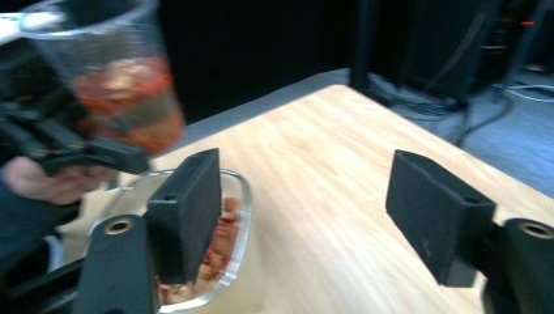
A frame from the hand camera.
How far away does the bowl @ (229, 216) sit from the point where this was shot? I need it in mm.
275
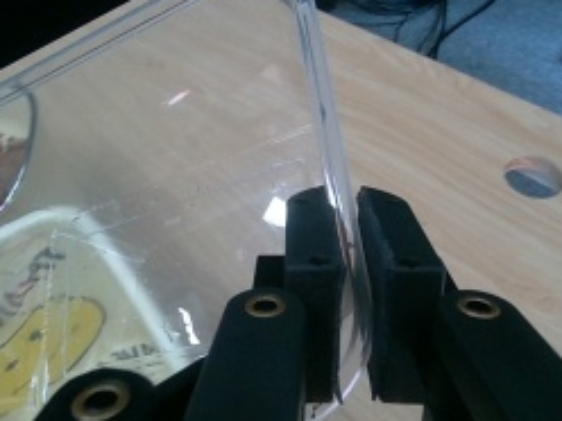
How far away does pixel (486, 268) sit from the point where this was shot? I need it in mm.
373
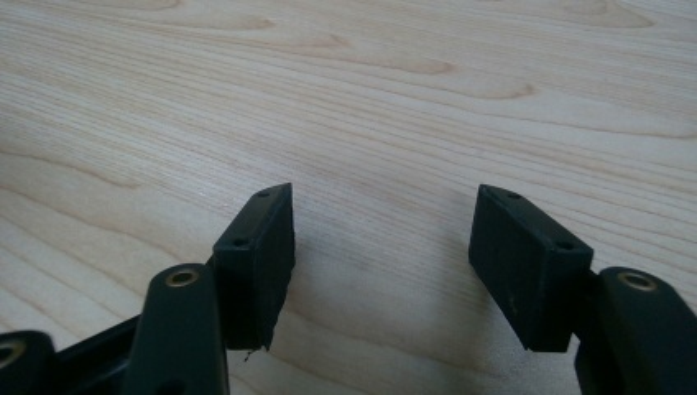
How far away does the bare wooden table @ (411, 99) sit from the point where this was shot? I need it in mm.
143
